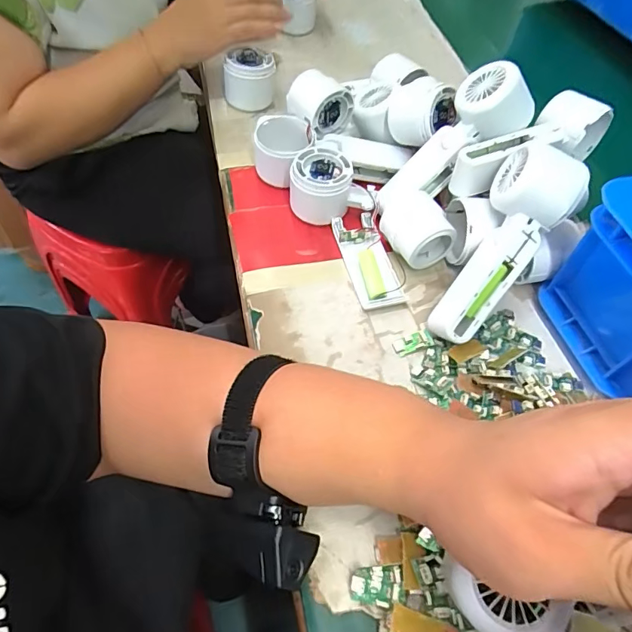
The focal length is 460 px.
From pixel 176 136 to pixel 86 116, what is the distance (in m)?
0.230

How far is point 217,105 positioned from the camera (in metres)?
0.536

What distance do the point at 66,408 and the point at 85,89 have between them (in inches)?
13.52

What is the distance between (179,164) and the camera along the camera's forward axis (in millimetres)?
695

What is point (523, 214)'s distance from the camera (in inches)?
13.76

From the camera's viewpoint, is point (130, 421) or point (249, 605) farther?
point (249, 605)

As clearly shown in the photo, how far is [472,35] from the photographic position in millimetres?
844

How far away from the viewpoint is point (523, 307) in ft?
1.322

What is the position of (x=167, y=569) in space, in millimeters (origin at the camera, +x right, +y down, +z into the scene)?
(-141, 239, 443)

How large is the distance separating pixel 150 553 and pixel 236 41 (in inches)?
21.06

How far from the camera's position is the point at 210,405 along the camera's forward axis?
273 mm

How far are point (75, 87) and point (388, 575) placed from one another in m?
0.517

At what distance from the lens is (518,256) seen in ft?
1.121

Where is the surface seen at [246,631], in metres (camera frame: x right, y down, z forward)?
(-0.131, 0.597, 0.892)

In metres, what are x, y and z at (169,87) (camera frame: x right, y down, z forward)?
(-0.222, -0.346, 0.684)

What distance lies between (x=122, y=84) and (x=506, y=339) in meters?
0.465

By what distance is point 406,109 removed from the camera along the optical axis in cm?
43.4

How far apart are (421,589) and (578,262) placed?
260mm

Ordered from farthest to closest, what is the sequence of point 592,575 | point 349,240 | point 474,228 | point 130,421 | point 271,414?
point 349,240
point 474,228
point 130,421
point 271,414
point 592,575

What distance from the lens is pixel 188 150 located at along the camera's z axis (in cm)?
70.3

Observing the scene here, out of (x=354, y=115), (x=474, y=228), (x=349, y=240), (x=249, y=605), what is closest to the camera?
(x=474, y=228)

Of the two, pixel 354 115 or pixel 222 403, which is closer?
pixel 222 403

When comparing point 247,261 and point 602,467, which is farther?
point 247,261
